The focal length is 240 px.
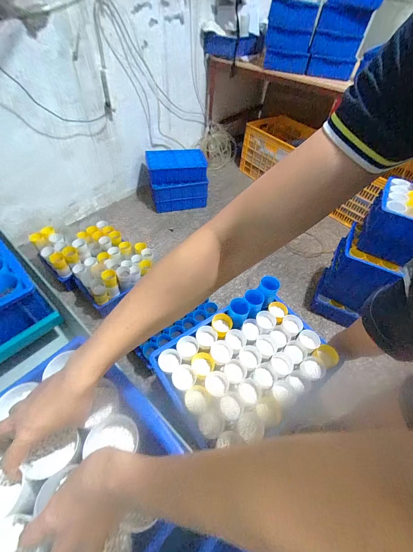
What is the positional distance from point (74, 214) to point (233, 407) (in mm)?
1498

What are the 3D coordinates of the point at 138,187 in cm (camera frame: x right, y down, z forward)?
(-50.7, -66.1, 182.9)

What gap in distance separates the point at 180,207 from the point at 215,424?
1.46 m

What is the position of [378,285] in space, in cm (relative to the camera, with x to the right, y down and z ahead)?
(77.2, 4.1, 109.2)

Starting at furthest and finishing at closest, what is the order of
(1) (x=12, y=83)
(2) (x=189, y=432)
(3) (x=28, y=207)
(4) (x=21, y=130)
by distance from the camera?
(3) (x=28, y=207) → (4) (x=21, y=130) → (1) (x=12, y=83) → (2) (x=189, y=432)

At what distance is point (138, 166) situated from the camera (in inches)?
68.33

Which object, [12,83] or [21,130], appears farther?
[21,130]

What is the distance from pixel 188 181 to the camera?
5.497 ft

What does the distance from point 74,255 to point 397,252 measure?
1.41 meters

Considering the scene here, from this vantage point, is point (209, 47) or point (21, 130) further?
point (209, 47)

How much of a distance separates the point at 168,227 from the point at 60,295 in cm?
75.6

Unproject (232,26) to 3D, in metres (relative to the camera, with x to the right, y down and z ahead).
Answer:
(0.157, -1.530, 1.498)

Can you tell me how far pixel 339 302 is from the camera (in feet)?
3.88

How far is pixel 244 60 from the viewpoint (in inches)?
63.75

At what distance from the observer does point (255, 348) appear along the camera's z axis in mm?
725

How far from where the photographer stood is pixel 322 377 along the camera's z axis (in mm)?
692

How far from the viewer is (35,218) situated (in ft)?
4.61

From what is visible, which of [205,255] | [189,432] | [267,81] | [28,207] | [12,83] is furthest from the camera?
[267,81]

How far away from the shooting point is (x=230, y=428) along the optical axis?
596 millimetres

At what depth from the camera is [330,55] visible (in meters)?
1.46

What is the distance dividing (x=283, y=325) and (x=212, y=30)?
5.937 feet

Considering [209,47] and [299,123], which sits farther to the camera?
[299,123]

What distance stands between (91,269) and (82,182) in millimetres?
682
